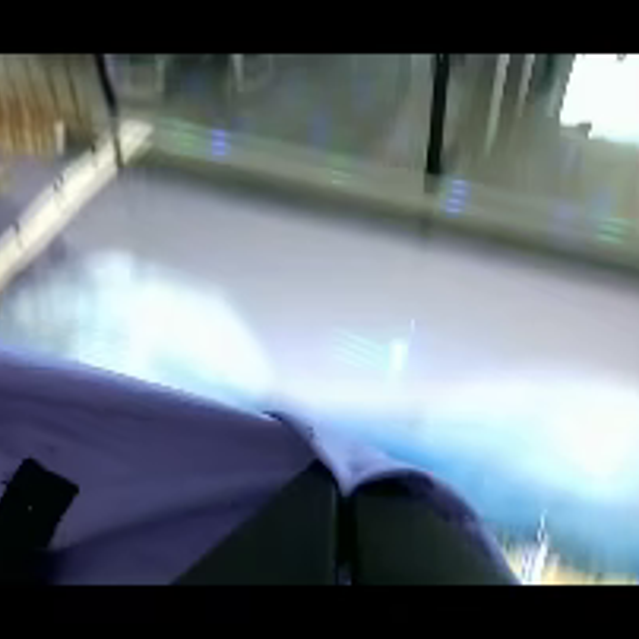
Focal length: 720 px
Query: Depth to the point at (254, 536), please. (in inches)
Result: 4.6 inches.
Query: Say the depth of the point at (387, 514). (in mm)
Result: The depth is 127 millimeters.
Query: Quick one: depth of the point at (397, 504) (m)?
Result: Around 0.131 meters.
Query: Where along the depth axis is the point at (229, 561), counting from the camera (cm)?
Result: 10.7 centimeters, roughly.
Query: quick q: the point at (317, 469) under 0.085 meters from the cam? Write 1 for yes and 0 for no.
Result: 0
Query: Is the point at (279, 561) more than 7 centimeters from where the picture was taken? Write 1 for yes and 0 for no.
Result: 1
